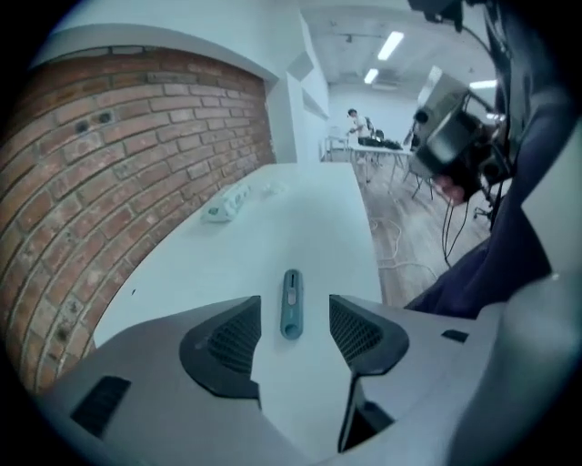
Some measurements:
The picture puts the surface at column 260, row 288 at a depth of 20.9 cm.
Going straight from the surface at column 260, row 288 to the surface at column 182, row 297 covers 15.7 cm.
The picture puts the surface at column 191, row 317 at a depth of 4.9 cm.
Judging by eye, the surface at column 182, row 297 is 20.0 cm from the camera.
